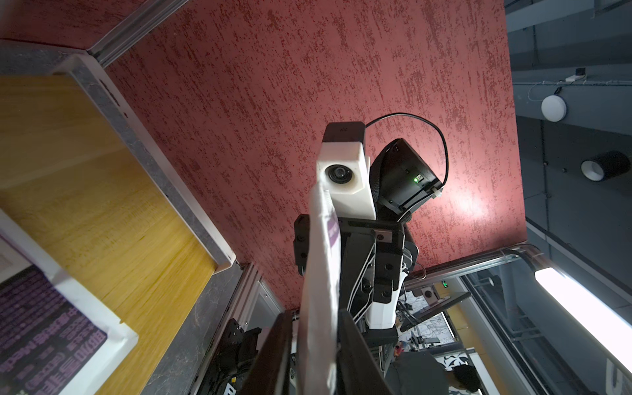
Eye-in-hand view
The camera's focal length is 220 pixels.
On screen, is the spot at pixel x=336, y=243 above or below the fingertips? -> above
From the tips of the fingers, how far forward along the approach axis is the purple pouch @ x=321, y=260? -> 1.3 centimeters
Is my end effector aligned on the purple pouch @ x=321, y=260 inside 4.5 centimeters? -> yes
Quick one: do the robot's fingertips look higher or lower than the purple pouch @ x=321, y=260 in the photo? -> lower
